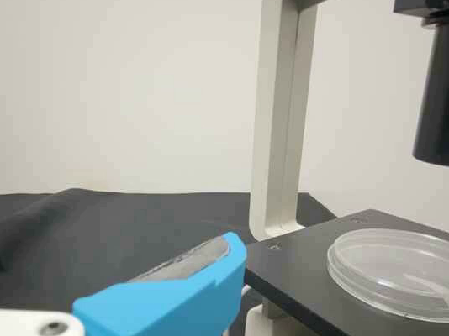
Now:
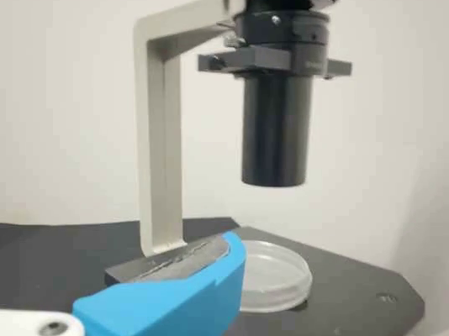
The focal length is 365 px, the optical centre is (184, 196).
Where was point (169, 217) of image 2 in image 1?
[285, 196]
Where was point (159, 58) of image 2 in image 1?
[294, 6]
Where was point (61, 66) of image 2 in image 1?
[144, 27]
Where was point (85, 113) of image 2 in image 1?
[165, 79]
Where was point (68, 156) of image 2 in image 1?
[145, 124]
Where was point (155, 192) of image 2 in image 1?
[273, 167]
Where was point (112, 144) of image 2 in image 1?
[190, 113]
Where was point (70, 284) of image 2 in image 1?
[154, 256]
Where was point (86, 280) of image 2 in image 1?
[169, 254]
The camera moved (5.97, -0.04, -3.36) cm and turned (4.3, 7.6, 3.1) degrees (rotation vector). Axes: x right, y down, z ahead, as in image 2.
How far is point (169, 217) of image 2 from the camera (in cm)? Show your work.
In image 1: (285, 196)
Lens distortion: small
With the camera's turn undone = (285, 196) rotated by (-4.3, -7.6, -3.1) degrees = (235, 219)
Disparity in x = 235 - 169 = 66 px
Pixels from centre = 235 - 184 = 51 px
Depth = (focal length * move right - pixels from centre * move ahead) / disparity = (365 * 5.97 - 51 * (-3.36)) / 66 = (2179.05 - (-171.36)) / 66 = 2350.41 / 66 = 35.6 cm
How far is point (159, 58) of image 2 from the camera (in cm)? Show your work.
In image 1: (294, 6)
Lens distortion: small
With the camera's turn undone = (294, 6) rotated by (-4.3, -7.6, -3.1) degrees = (231, 40)
Disparity in x = 231 - 159 = 72 px
Pixels from centre = 231 - 184 = 47 px
Depth = (focal length * move right - pixels from centre * move ahead) / disparity = (365 * 5.97 - 47 * (-3.36)) / 72 = (2179.05 - (-157.92)) / 72 = 2336.97 / 72 = 32.5 cm
